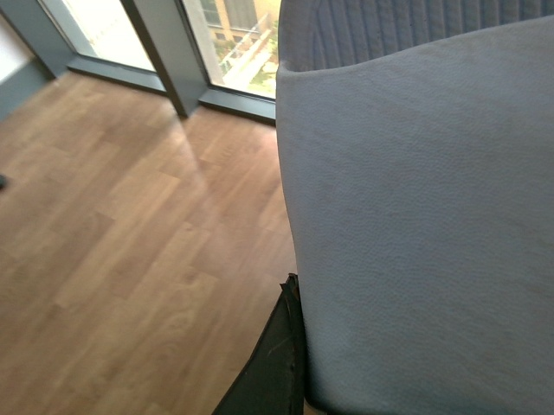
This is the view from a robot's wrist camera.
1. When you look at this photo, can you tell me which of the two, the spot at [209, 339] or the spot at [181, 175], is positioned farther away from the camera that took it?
the spot at [181, 175]
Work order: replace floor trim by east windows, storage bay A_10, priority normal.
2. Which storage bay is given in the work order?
Bay A_10
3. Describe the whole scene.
A big pale blue-grey object with a ribbed section at its top fills the right side of the view, with a dark pointed shape beside its lower edge. Behind it are a brown plank-patterned floor and tall windows with dark frames, with daylight outside.
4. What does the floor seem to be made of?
The floor seems to be made of wood or wood-look planks.
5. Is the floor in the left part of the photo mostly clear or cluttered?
It is mostly clear, with just a small dark thing at the left edge.
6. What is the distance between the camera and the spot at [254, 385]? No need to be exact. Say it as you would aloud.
six centimetres
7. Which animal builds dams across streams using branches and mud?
The beaver
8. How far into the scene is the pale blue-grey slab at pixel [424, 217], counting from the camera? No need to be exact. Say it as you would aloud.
seven centimetres
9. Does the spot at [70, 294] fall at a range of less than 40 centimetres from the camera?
no
